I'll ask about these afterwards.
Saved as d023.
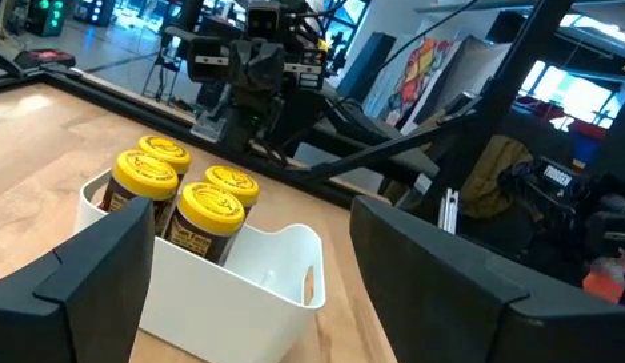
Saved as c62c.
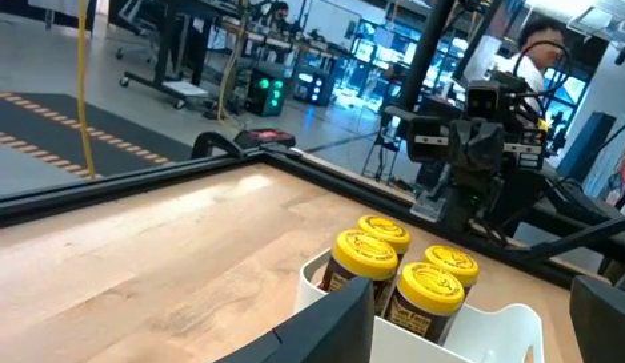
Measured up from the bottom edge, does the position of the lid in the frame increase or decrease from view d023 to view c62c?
decrease

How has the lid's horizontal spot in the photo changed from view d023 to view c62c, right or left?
right

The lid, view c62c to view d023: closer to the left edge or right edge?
left edge

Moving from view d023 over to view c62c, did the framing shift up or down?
up

